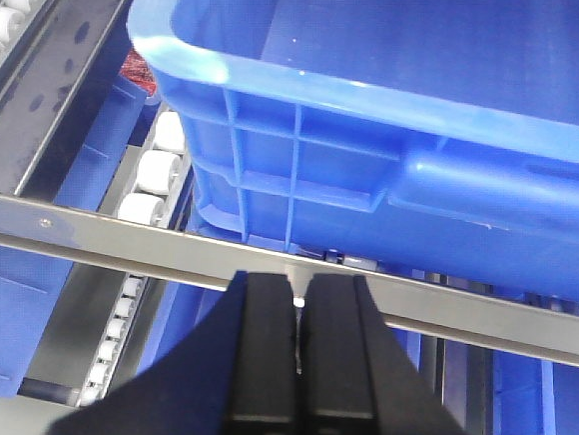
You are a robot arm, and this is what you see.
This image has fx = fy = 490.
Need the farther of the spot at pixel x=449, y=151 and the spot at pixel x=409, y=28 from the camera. the spot at pixel x=409, y=28
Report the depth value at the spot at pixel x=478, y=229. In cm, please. 25.5 cm
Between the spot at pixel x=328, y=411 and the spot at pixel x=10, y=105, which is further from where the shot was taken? the spot at pixel x=10, y=105
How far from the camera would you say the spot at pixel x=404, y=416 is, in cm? 7.4 cm
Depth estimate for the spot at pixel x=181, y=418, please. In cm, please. 6.9 cm
